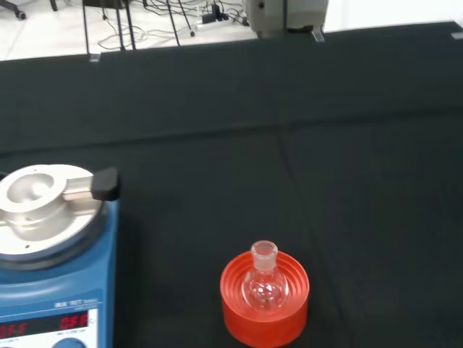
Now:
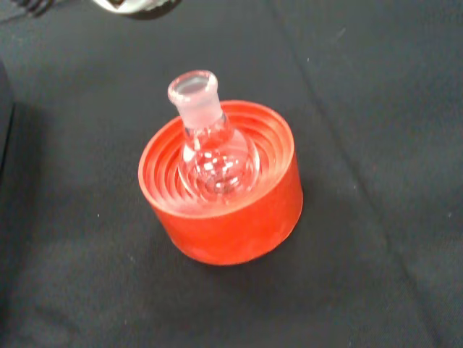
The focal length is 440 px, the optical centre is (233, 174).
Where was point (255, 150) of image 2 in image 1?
[286, 284]
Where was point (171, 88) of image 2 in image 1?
[253, 248]
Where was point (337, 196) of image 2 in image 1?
[326, 316]
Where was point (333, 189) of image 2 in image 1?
[324, 311]
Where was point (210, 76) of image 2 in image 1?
[274, 246]
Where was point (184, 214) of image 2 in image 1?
[248, 317]
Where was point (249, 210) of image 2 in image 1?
[283, 321]
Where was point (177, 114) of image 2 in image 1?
[231, 243]
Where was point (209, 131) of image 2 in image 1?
[266, 273]
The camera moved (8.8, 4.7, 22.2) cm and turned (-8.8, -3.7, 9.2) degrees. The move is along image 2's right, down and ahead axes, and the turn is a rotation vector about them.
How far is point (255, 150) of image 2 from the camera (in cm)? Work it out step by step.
Match in image 1: (286, 284)
Lens distortion: small
With the camera's turn undone = (286, 284) rotated by (8.8, 3.7, -9.2) degrees = (325, 203)
Disparity in x = 325 - 255 = 70 px
Pixels from centre = 325 - 233 = 92 px
Depth = (focal length · move right - pixels from centre · move ahead) / disparity = (440 · 8.8 - 92 · 22.2) / 70 = (3872 - 2042.4) / 70 = 1829.6 / 70 = 26.1 cm
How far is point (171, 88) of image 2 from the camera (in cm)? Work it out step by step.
Match in image 1: (253, 248)
Lens distortion: small
With the camera's turn undone = (253, 248) rotated by (8.8, 3.7, -9.2) degrees = (287, 174)
Disparity in x = 287 - 171 = 116 px
Pixels from centre = 287 - 233 = 54 px
Depth = (focal length · move right - pixels from centre · move ahead) / disparity = (440 · 8.8 - 54 · 22.2) / 116 = (3872 - 1198.8) / 116 = 2673.2 / 116 = 23.0 cm
